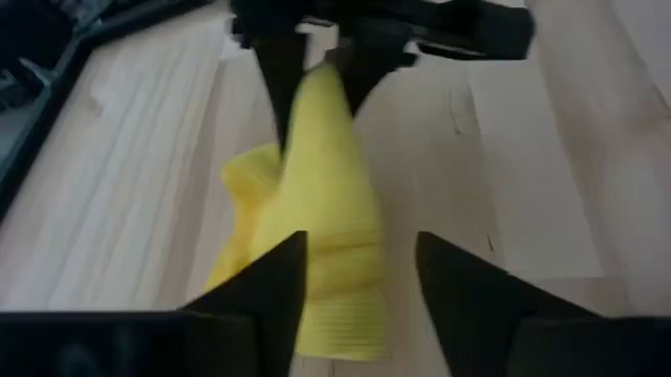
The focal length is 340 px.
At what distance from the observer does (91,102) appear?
1.361 ft

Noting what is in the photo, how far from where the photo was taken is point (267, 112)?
11.23 inches

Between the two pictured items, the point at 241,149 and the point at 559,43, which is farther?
the point at 241,149

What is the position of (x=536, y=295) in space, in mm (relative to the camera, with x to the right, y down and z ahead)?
(38, 20, 65)

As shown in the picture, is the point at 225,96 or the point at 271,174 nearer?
the point at 271,174

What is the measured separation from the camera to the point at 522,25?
0.145m

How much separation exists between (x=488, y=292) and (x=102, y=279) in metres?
0.293

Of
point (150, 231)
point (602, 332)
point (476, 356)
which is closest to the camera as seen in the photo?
point (602, 332)

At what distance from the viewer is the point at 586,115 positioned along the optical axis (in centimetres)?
19.0

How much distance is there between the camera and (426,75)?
0.800 ft

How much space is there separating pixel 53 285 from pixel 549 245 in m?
0.363

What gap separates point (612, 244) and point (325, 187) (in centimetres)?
13.8

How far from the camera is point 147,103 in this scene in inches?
14.35

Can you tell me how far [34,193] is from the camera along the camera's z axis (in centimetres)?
36.1

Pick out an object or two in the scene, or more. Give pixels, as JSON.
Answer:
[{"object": "towel", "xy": [243, 199]}]

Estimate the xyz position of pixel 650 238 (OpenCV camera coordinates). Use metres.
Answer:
(0.142, 0.021, 0.153)

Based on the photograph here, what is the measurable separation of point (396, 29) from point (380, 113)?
0.104 metres

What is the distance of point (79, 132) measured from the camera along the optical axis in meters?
0.390
